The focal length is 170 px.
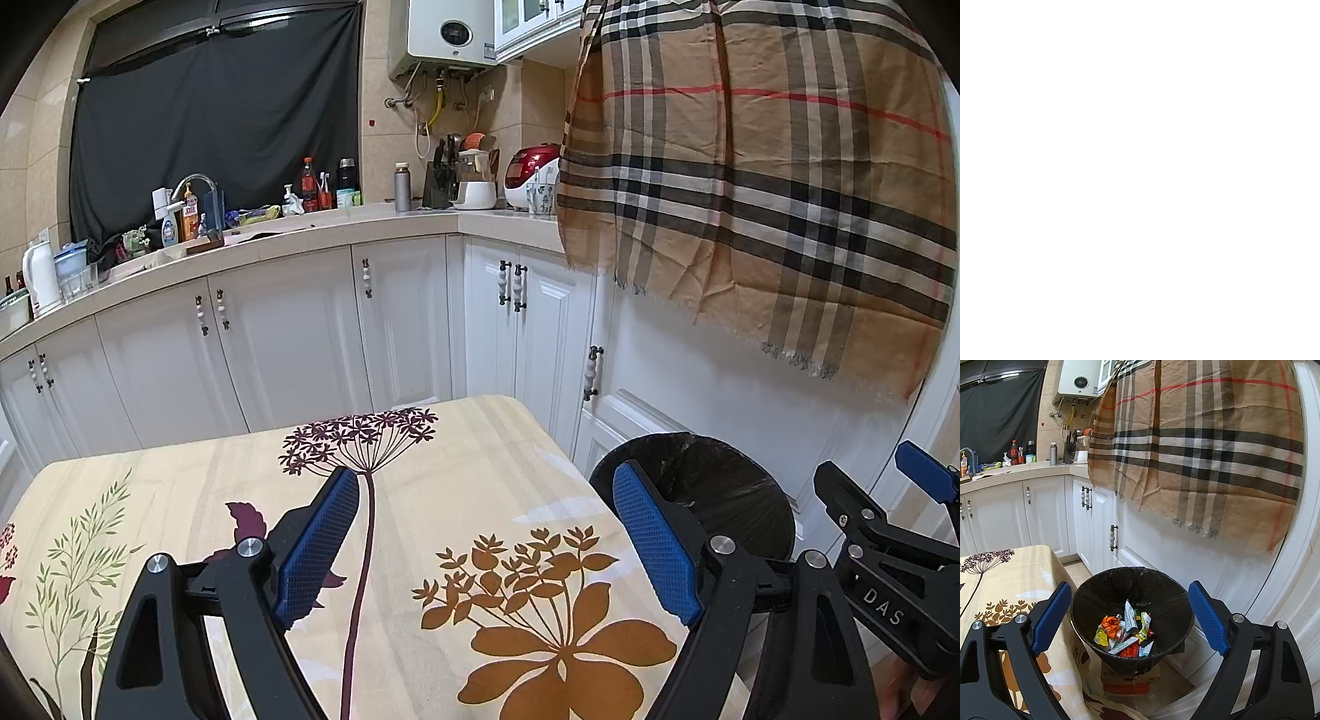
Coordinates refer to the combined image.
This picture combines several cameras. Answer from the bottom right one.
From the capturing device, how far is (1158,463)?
371mm

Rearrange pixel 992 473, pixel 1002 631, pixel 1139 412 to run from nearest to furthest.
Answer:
pixel 1002 631, pixel 1139 412, pixel 992 473

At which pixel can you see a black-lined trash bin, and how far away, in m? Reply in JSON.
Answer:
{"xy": [1088, 596], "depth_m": 0.389}

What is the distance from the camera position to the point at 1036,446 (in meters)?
1.184

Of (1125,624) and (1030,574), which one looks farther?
(1125,624)

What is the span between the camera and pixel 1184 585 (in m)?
0.455

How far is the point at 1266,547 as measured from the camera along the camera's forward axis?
0.235 m

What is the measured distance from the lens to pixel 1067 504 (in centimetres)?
110.0

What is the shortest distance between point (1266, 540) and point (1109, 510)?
0.595 meters

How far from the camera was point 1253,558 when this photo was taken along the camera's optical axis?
285 mm

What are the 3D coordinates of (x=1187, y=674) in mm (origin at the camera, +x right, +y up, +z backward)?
(199, -537, -507)

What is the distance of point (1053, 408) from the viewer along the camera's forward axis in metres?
1.076

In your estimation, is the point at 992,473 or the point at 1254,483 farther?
the point at 992,473

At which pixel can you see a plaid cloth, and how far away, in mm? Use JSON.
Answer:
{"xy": [1199, 457], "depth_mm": 277}

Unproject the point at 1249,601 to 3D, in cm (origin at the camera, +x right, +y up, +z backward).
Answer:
(24.3, -13.5, -30.1)

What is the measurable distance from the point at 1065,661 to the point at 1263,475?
1.257 feet

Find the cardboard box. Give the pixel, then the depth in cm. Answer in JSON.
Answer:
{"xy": [1130, 681], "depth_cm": 39.1}

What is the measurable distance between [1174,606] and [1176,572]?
0.106 m

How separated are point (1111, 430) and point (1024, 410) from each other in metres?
1.341

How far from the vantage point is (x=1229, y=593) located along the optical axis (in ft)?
1.123
